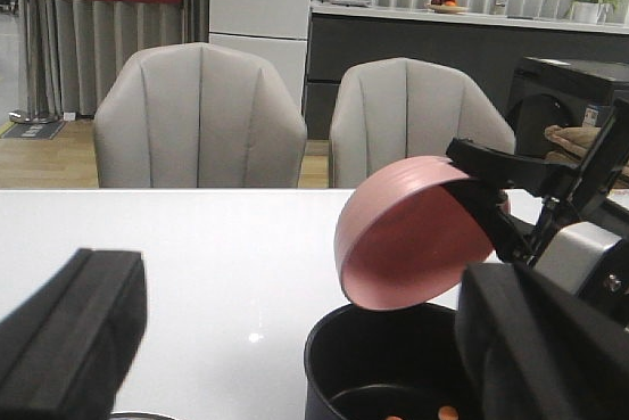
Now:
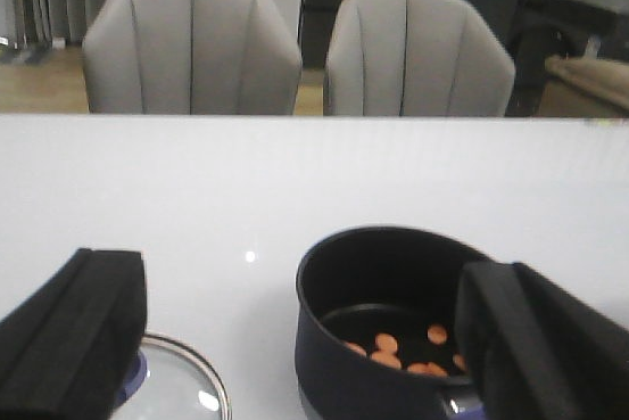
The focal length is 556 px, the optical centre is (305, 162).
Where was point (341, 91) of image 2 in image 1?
[345, 163]
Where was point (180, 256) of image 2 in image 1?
[187, 333]
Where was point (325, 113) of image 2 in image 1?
[330, 185]
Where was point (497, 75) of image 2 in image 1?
[497, 145]
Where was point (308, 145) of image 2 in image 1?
[314, 216]
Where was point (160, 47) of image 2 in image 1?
[169, 121]
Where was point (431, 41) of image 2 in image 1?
[432, 112]
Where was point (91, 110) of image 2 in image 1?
[100, 185]
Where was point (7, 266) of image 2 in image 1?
hidden
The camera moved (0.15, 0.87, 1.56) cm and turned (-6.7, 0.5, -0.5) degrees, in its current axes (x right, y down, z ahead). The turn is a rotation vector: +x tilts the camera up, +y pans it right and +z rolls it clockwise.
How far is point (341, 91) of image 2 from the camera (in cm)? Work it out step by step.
Same point in image 1: (345, 163)
Lens distortion: small
Corrected for the turn = (345, 163) rotated by (6.7, -0.5, 0.5) degrees = (341, 98)
Shift in y = 98 - 91 = 7 px, too small to triangulate
Estimated depth ≈ 128.5 cm
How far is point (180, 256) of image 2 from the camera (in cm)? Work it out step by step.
Same point in image 1: (187, 333)
Lens distortion: small
Corrected for the turn = (187, 333) rotated by (6.7, -0.5, 0.5) degrees = (184, 263)
Shift in y = 263 - 256 = 7 px, too small to triangulate
Estimated depth ≈ 54.8 cm
